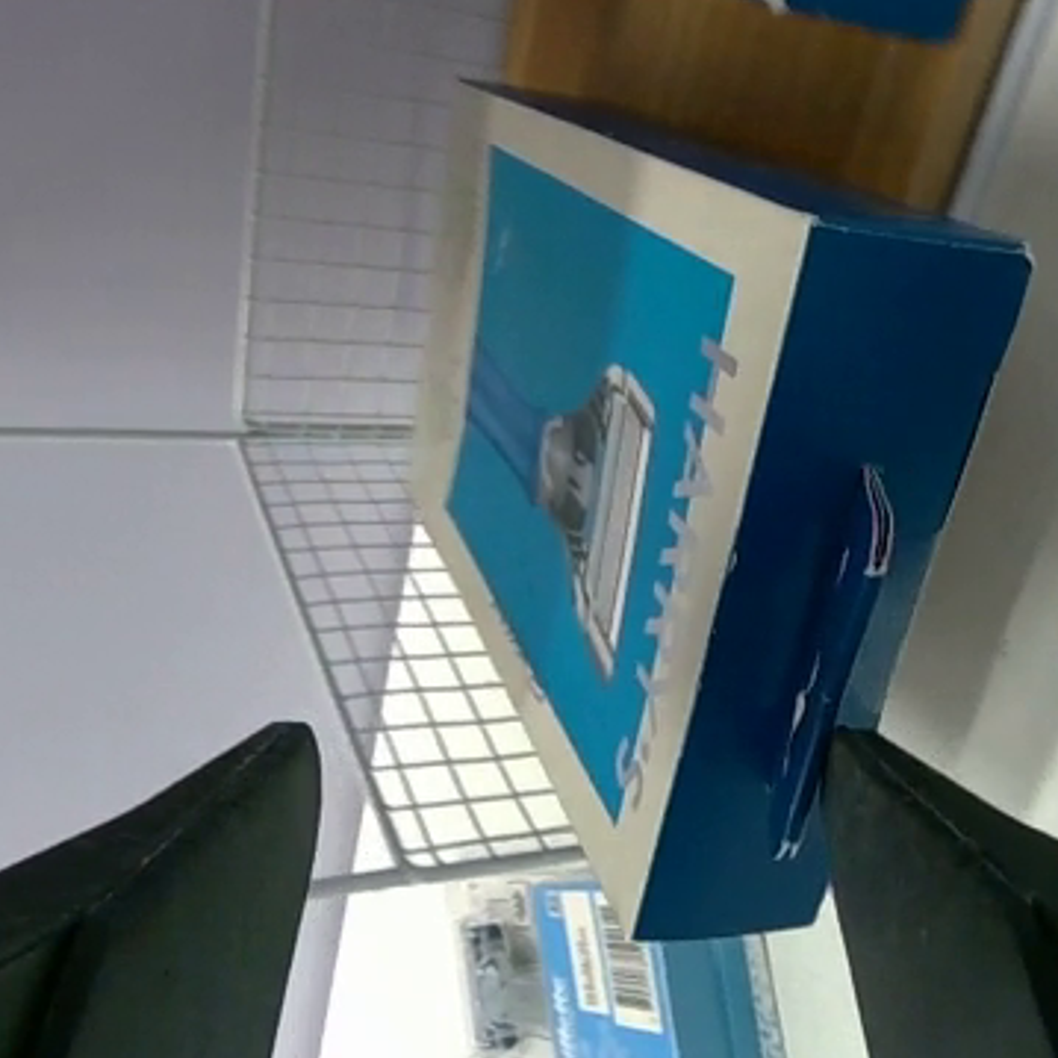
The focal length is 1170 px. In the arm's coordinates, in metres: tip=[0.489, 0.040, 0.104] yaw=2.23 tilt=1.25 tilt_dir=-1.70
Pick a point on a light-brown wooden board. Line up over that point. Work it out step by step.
Light-brown wooden board: pixel (626, 30)
Going straight down, the gripper lands at: (691, 717)
Gap right in the image ~ -0.127 m
Gap up in the image ~ 0.135 m
Image right, in the arm's axes = (cos(yaw), sin(yaw)) = (cos(2.23), sin(2.23)) = (-0.612, 0.790)
Image up, in the arm's axes = (-sin(yaw), cos(yaw)) = (-0.790, -0.612)
Move = gap right * image right + gap up * image up = -0.127 * (-0.612, 0.790) + 0.135 * (-0.790, -0.612) = (-0.029, -0.183) m
Target = tip + move = (0.489, 0.040) + (-0.029, -0.183) = (0.460, -0.143) m
Length of the move = sqrt((-0.029)**2 + (-0.183)**2) = 0.185 m
Lined up before moving (within 0.02 m)? 0.185 >= 0.02, so no
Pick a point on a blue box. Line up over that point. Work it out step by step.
Blue box: pixel (711, 369)
Going straight down, the gripper lands at: (691, 717)
Gap right in the image ~ 0.001 m
Gap up in the image ~ 0.046 m
Image right, in the arm's axes = (cos(yaw), sin(yaw)) = (cos(2.23), sin(2.23)) = (-0.612, 0.790)
Image up, in the arm's axes = (-sin(yaw), cos(yaw)) = (-0.790, -0.612)
Move = gap right * image right + gap up * image up = 0.001 * (-0.612, 0.790) + 0.046 * (-0.790, -0.612) = (-0.037, -0.027) m
Target = tip + move = (0.489, 0.040) + (-0.037, -0.027) = (0.452, 0.013) m
Length of the move = sqrt((-0.037)**2 + (-0.027)**2) = 0.046 m
Lined up before moving (within 0.02 m)? 0.046 >= 0.02, so no
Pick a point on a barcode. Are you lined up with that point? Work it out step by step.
Barcode: pixel (632, 982)
Going straight down, the gripper lands at: (691, 717)
Gap right in the image ~ -0.102 m
Gap up in the image ~ -0.094 m
Image right, in the arm's axes = (cos(yaw), sin(yaw)) = (cos(2.23), sin(2.23)) = (-0.612, 0.790)
Image up, in the arm's axes = (-sin(yaw), cos(yaw)) = (-0.790, -0.612)
Move = gap right * image right + gap up * image up = -0.102 * (-0.612, 0.790) + (-0.094) * (-0.790, -0.612) = (0.137, -0.023) m
Target = tip + move = (0.489, 0.040) + (0.137, -0.023) = (0.626, 0.017) m
Length of the move = sqrt(0.137**2 + (-0.023)**2) = 0.139 m
Lined up (within 0.02 m)? 0.139 >= 0.02, so no
